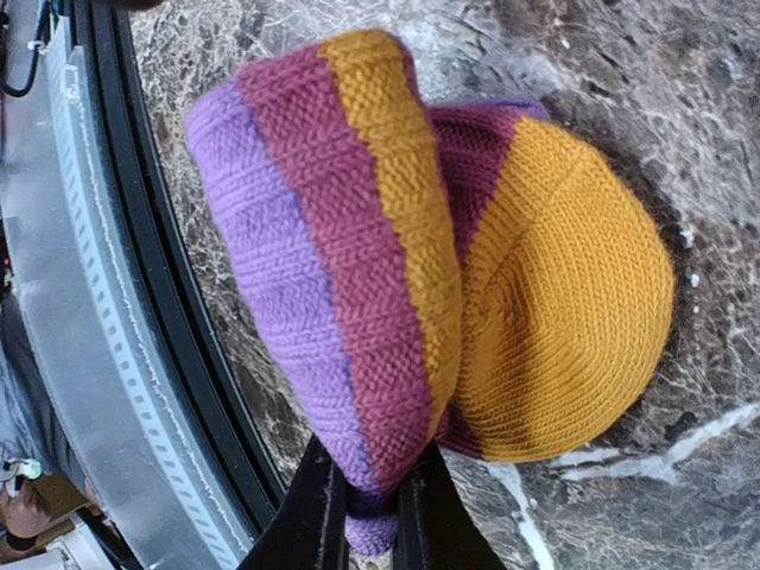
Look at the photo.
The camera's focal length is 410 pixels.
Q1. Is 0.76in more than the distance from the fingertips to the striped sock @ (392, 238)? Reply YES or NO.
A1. NO.

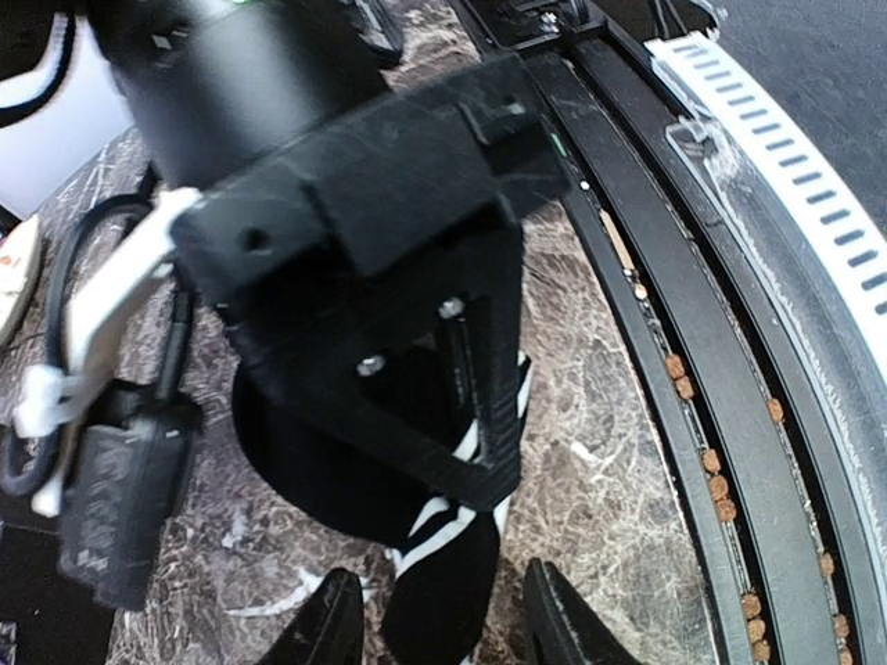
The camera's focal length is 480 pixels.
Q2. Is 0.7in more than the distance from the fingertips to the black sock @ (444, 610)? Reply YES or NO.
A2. NO.

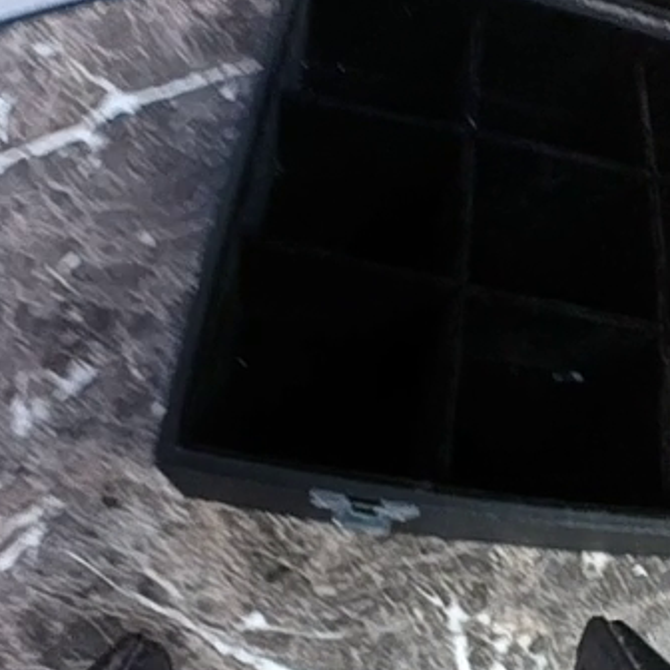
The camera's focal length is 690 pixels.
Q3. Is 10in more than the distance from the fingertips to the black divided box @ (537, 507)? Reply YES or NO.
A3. YES.

